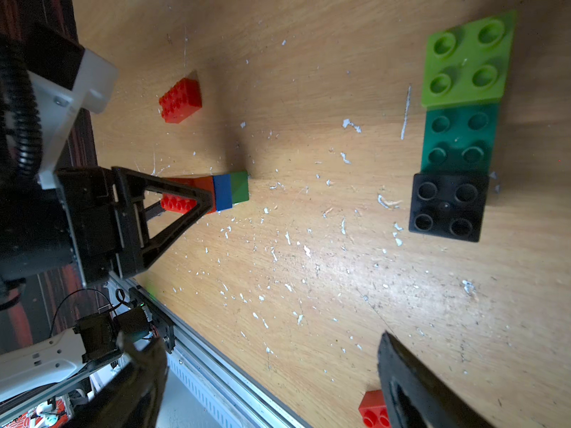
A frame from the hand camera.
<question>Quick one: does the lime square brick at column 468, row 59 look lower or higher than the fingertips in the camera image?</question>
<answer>In the camera image, the lime square brick at column 468, row 59 appears higher than the fingertips.</answer>
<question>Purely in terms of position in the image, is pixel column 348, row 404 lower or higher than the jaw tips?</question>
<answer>In the image, pixel column 348, row 404 appears lower than the jaw tips.</answer>
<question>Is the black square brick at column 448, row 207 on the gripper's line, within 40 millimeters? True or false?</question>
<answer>false</answer>
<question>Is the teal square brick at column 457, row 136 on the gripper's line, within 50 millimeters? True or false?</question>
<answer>false</answer>
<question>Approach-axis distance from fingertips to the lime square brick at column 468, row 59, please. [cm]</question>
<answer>The lime square brick at column 468, row 59: 6.4 centimeters.</answer>
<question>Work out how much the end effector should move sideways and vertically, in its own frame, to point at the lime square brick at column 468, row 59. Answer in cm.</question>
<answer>The sideways and vertical offset from the gripper's axis to the lime square brick at column 468, row 59 is 9.0 centimeters right and 9.7 centimeters up.</answer>
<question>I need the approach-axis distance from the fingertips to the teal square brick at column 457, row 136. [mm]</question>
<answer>I'd say 71 millimeters.</answer>
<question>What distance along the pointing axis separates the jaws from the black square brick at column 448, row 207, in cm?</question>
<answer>Close to 4.9 centimeters.</answer>
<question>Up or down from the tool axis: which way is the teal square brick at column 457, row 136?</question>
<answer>In the gripper frame, the vertical direction toward the teal square brick at column 457, row 136 is up.</answer>
